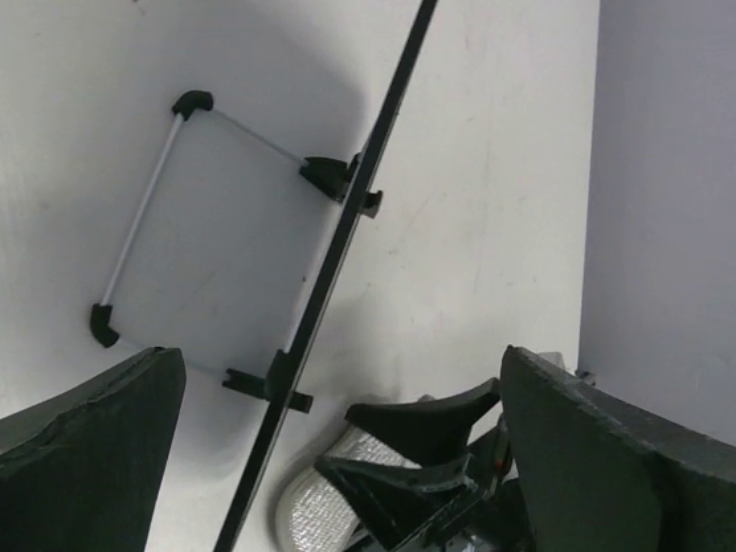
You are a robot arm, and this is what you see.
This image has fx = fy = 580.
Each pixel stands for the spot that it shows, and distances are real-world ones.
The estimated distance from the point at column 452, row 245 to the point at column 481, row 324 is 4in.
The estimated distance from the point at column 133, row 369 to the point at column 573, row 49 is 26in.
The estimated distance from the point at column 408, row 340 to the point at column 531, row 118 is 11in.
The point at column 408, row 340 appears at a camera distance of 20in.
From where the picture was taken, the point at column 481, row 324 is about 24in away.
